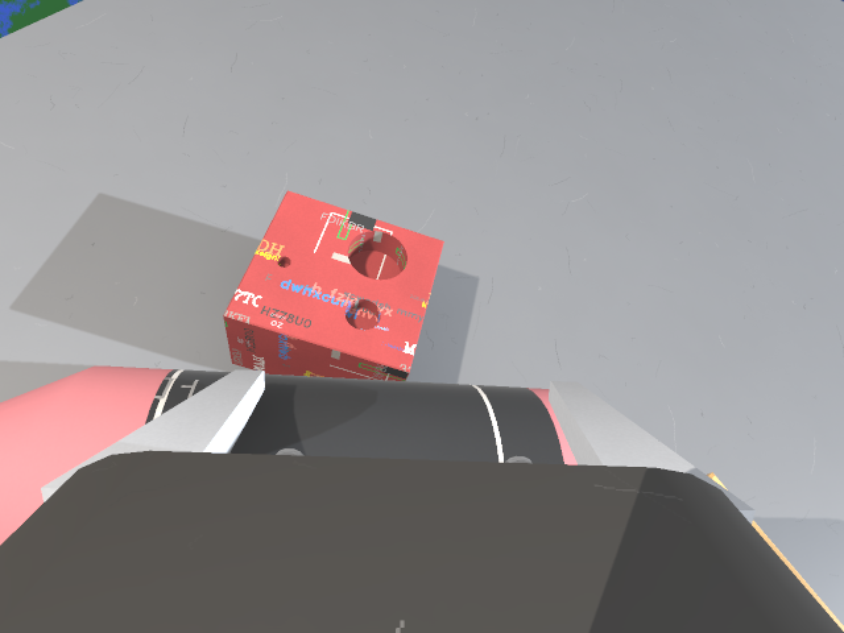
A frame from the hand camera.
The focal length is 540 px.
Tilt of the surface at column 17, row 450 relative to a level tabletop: 27°
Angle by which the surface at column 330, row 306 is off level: 0°
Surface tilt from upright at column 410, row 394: 50°
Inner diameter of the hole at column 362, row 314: 1.3 centimetres
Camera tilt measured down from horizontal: 57°
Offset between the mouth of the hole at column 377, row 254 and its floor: 1.3 centimetres
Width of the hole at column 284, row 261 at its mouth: 0.5 centimetres
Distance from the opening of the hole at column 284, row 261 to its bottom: 0.4 centimetres
